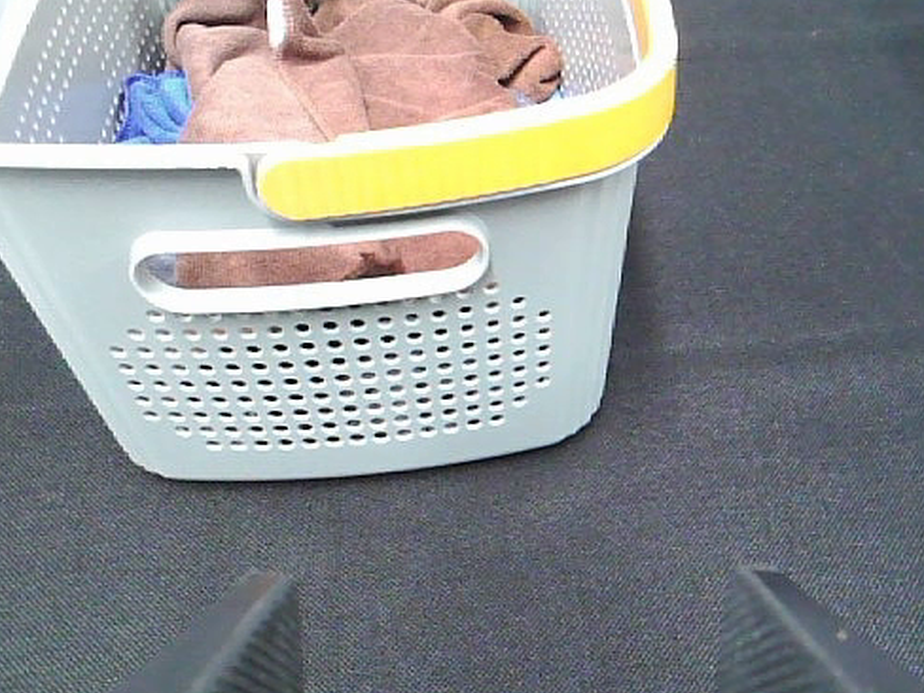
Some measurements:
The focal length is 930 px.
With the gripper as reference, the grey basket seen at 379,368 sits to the left.
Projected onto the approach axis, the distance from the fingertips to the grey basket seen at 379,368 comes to 0.25 meters.
